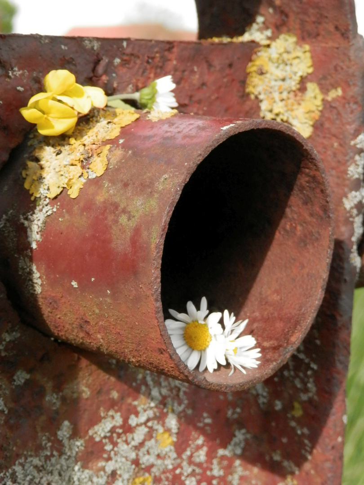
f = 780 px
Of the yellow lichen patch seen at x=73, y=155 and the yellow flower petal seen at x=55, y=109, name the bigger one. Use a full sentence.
In the comparison of the yellow lichen patch seen at x=73, y=155 and the yellow flower petal seen at x=55, y=109, the larger is the yellow lichen patch.
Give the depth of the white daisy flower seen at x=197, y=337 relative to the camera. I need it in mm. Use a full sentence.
The depth of the white daisy flower seen at x=197, y=337 is 260 mm.
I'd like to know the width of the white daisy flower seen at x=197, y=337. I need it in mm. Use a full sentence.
The breadth of the white daisy flower seen at x=197, y=337 is about 23 mm.
